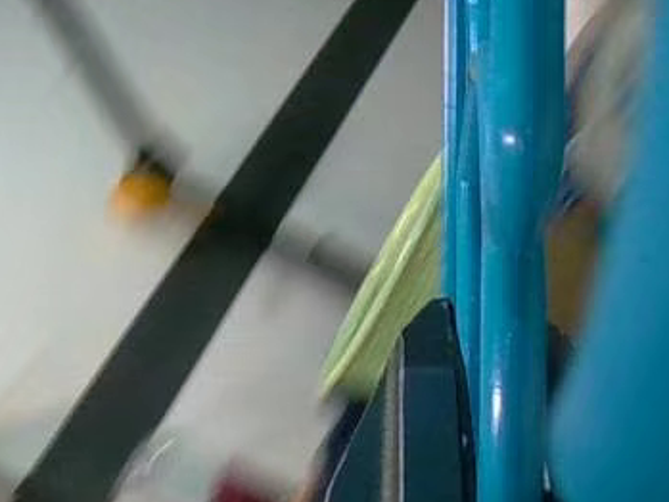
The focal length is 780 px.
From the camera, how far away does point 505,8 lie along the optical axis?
0.197 feet

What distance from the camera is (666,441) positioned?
0.06 m

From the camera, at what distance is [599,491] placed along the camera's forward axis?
0.207 feet

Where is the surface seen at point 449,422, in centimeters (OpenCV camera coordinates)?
(1.1, 1.6, 7.5)

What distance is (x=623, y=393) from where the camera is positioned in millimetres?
59

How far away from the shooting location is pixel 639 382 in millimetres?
58

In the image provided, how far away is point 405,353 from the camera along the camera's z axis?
86 millimetres

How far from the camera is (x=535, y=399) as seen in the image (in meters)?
0.07

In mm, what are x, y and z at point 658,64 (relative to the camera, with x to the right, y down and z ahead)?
(23, -13, 54)

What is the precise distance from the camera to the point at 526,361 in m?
0.07

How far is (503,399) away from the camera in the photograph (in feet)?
0.22
